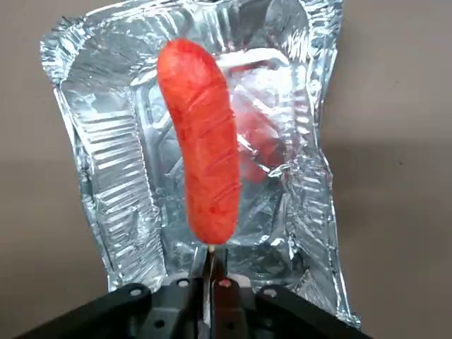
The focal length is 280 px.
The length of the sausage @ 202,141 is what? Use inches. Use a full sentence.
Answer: At its longest, the sausage @ 202,141 measures roughly 3.4 in.
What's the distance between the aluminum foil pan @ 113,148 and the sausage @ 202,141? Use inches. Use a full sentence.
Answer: From the aluminum foil pan @ 113,148 to the sausage @ 202,141 it is 3.6 in.
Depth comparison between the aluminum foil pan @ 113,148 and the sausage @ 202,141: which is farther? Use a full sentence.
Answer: Depth comparison of the aluminum foil pan @ 113,148 and the sausage @ 202,141: the farther is the aluminum foil pan.
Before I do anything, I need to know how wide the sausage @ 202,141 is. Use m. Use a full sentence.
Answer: The true width of the sausage @ 202,141 is 0.024 m.
